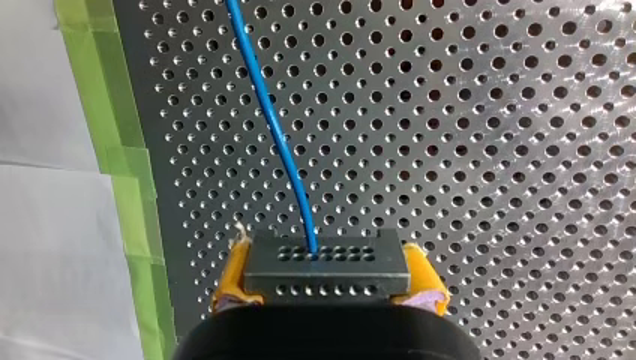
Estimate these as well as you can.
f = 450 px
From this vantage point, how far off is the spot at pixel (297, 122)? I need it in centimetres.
34.8 cm
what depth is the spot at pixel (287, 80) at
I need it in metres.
0.333 m
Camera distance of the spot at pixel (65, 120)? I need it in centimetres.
38.8 cm
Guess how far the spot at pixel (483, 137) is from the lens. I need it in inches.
12.6 in
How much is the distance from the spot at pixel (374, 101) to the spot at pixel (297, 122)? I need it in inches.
2.4 in
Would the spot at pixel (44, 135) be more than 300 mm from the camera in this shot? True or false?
True
